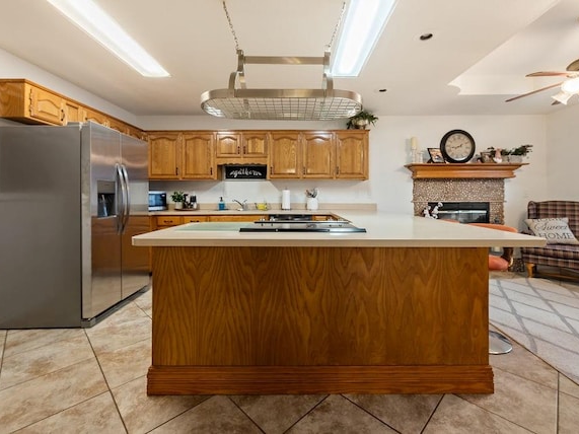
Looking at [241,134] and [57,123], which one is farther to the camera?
[241,134]

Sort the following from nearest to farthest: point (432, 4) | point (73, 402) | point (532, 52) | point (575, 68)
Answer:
point (73, 402) → point (432, 4) → point (575, 68) → point (532, 52)

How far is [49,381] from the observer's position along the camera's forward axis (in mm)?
1710

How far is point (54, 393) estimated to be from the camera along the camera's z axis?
1.60 meters

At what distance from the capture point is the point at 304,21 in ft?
6.93

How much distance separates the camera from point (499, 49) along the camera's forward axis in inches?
110

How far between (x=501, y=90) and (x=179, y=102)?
4152 mm

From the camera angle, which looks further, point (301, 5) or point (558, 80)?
point (558, 80)

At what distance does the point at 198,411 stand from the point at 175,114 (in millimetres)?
4092

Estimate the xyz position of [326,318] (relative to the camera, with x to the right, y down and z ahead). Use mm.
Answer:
(202, 555, 1538)

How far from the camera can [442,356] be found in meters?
1.52

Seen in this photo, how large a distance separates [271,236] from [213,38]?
6.23 ft

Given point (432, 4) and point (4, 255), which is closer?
point (432, 4)

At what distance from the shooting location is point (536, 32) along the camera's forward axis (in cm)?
244

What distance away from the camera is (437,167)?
13.7ft

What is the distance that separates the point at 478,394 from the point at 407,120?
3903mm

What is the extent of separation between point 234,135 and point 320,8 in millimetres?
2407

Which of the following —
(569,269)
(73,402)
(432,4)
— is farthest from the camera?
(569,269)

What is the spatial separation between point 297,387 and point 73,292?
6.79 feet

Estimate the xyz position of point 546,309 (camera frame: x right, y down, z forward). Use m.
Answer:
(2.48, 0.89, 2.65)

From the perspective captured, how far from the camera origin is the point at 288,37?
2314mm

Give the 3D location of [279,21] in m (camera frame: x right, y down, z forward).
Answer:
(-0.07, -1.46, 2.12)

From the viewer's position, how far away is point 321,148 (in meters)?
4.09
